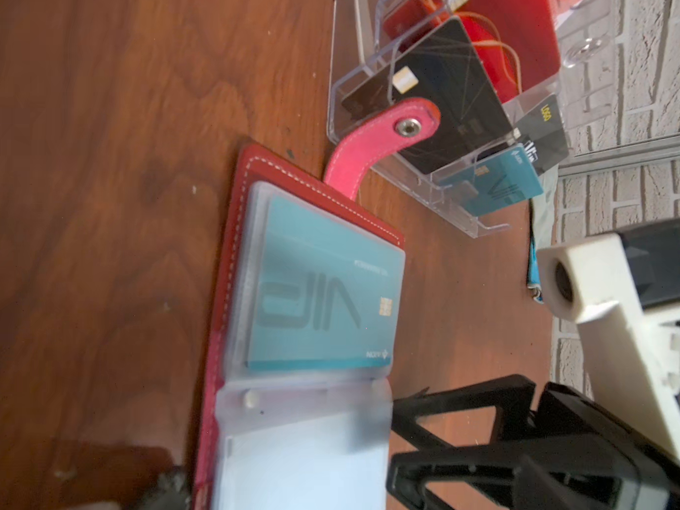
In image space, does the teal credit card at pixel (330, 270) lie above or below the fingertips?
Above.

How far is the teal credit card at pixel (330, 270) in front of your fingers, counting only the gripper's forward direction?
6.2 cm.

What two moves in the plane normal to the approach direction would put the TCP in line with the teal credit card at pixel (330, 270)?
0.8 cm to the left; 3.4 cm up.

